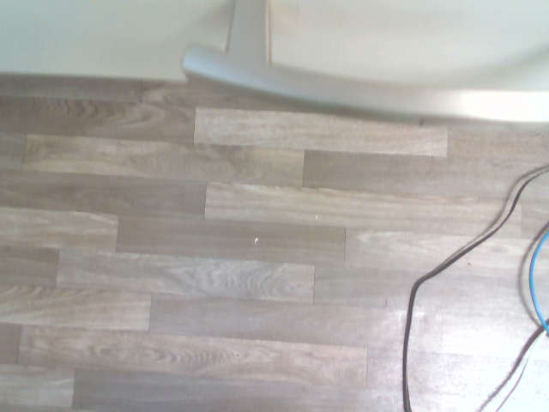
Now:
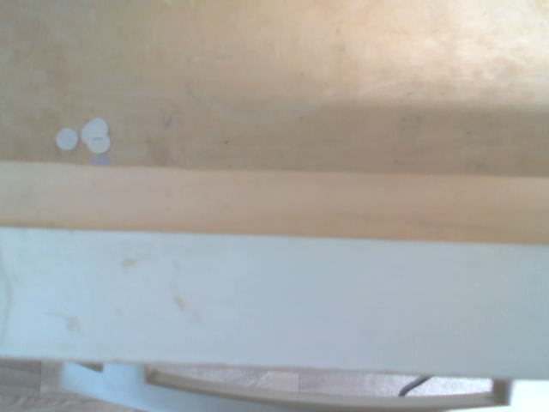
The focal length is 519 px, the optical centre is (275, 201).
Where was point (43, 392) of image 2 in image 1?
[59, 283]
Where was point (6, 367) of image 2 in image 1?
[22, 258]
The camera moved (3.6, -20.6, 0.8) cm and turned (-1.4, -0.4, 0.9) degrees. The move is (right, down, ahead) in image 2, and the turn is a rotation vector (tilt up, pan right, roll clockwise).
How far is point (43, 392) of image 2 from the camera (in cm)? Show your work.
Same point in image 1: (59, 283)
Lens distortion: small
Corrected for the turn = (59, 283) rotated by (1.4, 0.4, -0.9) degrees = (65, 273)
Shift in y = 273 − 392 = -119 px
Pixels from centre = 273 − 201 = 72 px
Depth = (focal length × move down − pixels from centre × move ahead) ÷ shift = (519 × (-20.6) − 72 × 0.8) ÷ (-119) = (-10691.4 − 57.6) ÷ (-119) = -10749 ÷ (-119) = 90.3 cm
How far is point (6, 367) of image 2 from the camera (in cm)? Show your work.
Same point in image 1: (22, 258)
Lens distortion: small
Corrected for the turn = (22, 258) rotated by (1.4, 0.4, -0.9) degrees = (28, 249)
Shift in y = 249 − 367 = -118 px
Pixels from centre = 249 − 201 = 48 px
Depth = (focal length × move down − pixels from centre × move ahead) ÷ shift = (519 × (-20.6) − 48 × 0.8) ÷ (-118) = (-10691.4 − 38.4) ÷ (-118) = -10729.8 ÷ (-118) = 90.9 cm
